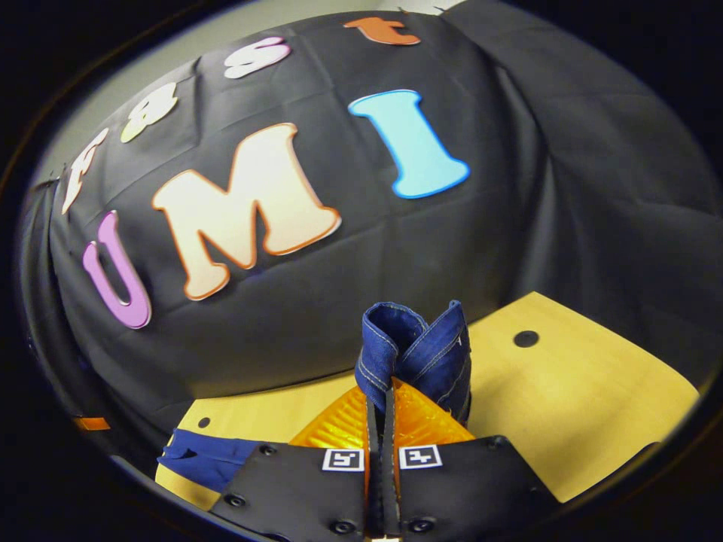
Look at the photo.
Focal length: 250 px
From where the picture was taken, point [429, 177] is about 419 millimeters away.
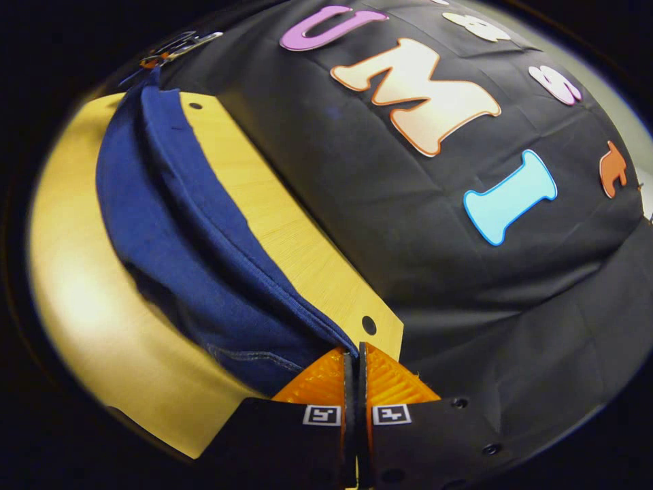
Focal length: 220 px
From where the picture was taken, point [439, 357] is about 605 millimeters away.
